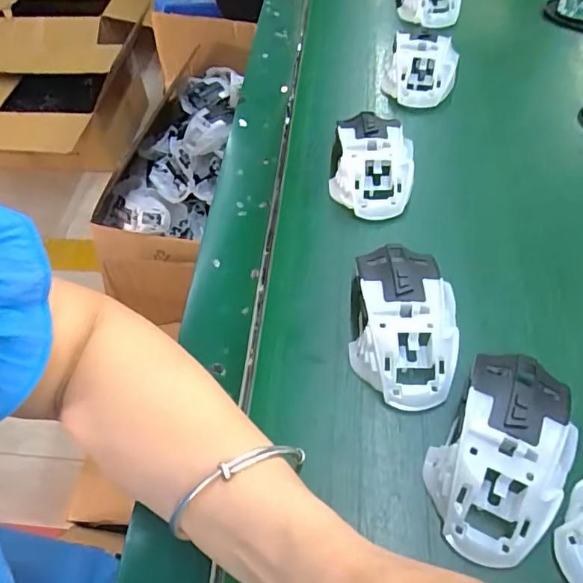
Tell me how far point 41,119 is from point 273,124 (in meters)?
1.183

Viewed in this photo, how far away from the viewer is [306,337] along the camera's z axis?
0.343 metres

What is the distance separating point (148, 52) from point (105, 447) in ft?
5.241

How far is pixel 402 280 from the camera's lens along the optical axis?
319 mm

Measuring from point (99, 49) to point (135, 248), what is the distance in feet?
3.311

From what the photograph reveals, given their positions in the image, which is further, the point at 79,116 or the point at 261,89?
the point at 79,116

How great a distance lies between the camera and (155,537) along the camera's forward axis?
0.929ft

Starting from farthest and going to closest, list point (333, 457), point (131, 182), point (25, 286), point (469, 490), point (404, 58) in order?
point (131, 182) → point (404, 58) → point (333, 457) → point (469, 490) → point (25, 286)

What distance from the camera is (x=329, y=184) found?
1.391ft

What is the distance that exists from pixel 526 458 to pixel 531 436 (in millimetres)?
12

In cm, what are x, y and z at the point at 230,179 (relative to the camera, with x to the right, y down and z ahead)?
(-5.3, -9.6, 43.3)

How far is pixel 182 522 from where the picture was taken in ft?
0.758

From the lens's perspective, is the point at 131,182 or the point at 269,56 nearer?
the point at 269,56

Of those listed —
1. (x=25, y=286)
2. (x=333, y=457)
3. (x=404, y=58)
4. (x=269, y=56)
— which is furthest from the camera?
(x=269, y=56)

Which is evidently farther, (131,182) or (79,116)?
(79,116)

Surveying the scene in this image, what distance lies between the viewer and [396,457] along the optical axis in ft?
0.956

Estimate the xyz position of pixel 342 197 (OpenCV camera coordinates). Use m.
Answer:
(0.041, -0.076, 0.405)

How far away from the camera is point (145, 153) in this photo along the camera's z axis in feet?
2.986

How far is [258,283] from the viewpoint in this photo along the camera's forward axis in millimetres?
365

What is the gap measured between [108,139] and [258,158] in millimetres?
1156

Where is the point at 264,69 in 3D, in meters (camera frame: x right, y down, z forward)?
(-0.028, -0.229, 0.516)

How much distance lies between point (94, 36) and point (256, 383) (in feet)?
5.425

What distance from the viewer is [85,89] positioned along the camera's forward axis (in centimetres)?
140.9
